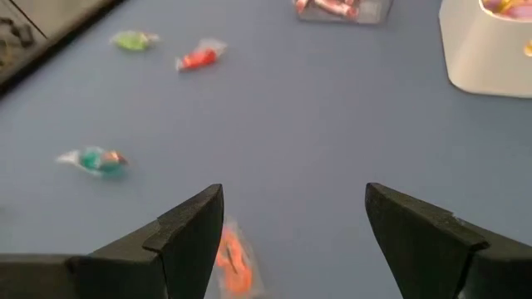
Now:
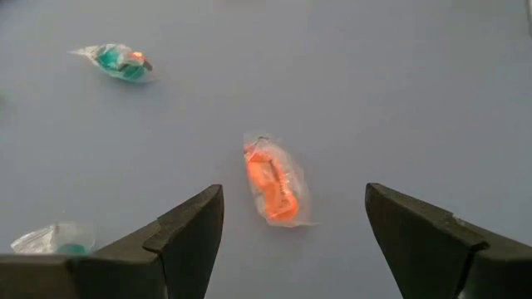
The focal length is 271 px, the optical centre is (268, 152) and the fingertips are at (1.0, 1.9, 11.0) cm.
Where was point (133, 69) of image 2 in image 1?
[111, 167]
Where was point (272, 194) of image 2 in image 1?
[228, 272]
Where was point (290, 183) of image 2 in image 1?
[242, 260]
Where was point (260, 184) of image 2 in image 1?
[219, 265]
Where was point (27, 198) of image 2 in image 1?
out of view
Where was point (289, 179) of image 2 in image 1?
[242, 257]
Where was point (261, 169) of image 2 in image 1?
[219, 250]
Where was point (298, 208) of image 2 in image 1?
[250, 280]
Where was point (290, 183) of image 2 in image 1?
[242, 259]
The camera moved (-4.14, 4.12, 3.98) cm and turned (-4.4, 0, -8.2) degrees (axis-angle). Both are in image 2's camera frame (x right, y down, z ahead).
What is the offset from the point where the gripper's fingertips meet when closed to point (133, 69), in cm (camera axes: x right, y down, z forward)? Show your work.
In image 1: (111, 167)
Lens distortion: small
Corrected for the turn = (111, 167) rotated by (4.4, 0, 8.2) degrees = (112, 124)
Shift in y = 124 - 69 = 55 px
Pixels from centre = 124 - 152 = -28 px
Depth = (focal length × move down - pixels from centre × move ahead) / shift = (271 × 4.12 - (-28) × 3.98) / 55 = (1116.52 - (-111.44)) / 55 = 1227.96 / 55 = 22.3 cm
Right of the camera = (x - centre x) × depth / focal length = (133 - 268) × 22.3 / 271 = -11.1 cm
Down from the camera = (y - centre y) × depth / focal length = (69 - 152) × 22.3 / 271 = -6.8 cm
Offset = (right, down, depth) - fingertips = (-11.1, -6.8, 22.3) - (1.0, 1.9, 11.0) = (-12.1, -8.7, 11.3) cm
Is that point where the fingertips would close? no
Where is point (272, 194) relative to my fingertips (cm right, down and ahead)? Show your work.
In image 1: (228, 272)
Lens distortion: small
Corrected for the turn = (228, 272) rotated by (4.4, 0, 8.2) degrees = (214, 241)
Shift in x = 214 - 272 = -58 px
Pixels from centre = 214 - 268 = -54 px
Depth = (focal length × move right - pixels from centre × move ahead) / shift = (271 × (-4.14) - (-54) × 3.98) / (-58) = (-1121.94 - (-214.92)) / (-58) = -907.02 / (-58) = 15.6 cm
Right of the camera = (x - centre x) × depth / focal length = (272 - 268) × 15.6 / 271 = 0.2 cm
Down from the camera = (y - centre y) × depth / focal length = (194 - 152) × 15.6 / 271 = 2.4 cm
Offset = (right, down, depth) - fingertips = (0.2, 2.4, 15.6) - (1.0, 1.9, 11.0) = (-0.8, 0.5, 4.6) cm
Is that point where the fingertips would close? no
